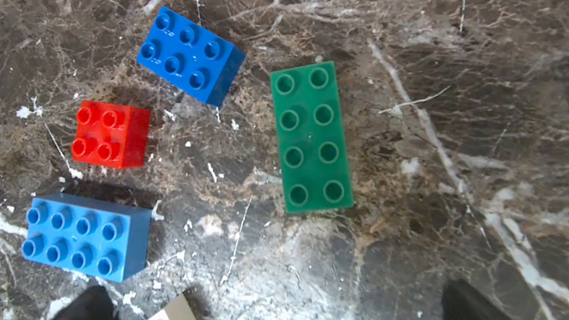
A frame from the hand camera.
Quick one: gripper-relative move to the end blue brick at column 194, row 59, all three components? Reply in plain English.
It's 1.8 inches to the left, 1.2 inches up and 4.2 inches forward.
